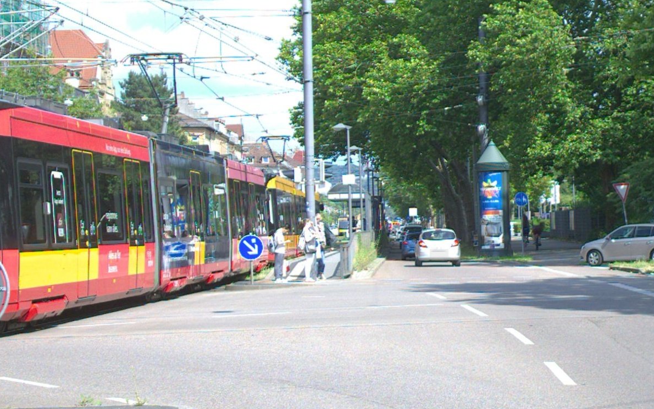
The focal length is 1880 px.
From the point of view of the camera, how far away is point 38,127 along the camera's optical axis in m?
26.8

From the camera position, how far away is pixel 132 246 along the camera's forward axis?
107ft

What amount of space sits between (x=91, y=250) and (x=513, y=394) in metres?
14.2

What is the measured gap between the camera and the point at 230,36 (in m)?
50.7

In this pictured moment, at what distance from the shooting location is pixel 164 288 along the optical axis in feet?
120

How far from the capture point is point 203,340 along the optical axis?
2468 cm

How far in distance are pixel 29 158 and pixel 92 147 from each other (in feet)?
12.9

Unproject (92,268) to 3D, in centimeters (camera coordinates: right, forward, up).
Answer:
(-369, 2976, -101)

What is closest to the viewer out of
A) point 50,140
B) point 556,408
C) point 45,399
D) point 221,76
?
point 556,408

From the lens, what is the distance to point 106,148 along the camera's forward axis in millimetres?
31621

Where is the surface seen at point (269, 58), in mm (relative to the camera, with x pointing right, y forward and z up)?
(-1533, 50583, 3884)

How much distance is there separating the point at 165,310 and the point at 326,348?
10.3 m

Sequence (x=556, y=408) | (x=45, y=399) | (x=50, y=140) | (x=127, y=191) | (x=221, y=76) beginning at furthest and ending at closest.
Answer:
1. (x=221, y=76)
2. (x=127, y=191)
3. (x=50, y=140)
4. (x=45, y=399)
5. (x=556, y=408)

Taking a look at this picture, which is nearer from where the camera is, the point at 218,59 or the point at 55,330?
the point at 55,330

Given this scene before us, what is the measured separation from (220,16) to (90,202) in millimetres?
20319

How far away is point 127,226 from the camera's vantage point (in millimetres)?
32377

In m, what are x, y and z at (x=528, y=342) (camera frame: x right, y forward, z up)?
(2.55, 23.74, -1.74)

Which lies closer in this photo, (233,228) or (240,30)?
(233,228)

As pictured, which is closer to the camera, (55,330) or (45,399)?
(45,399)

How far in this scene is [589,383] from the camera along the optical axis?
1765 centimetres

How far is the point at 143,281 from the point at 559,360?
14.4 metres

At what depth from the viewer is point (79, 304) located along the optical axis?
29256mm

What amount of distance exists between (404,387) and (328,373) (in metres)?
2.00
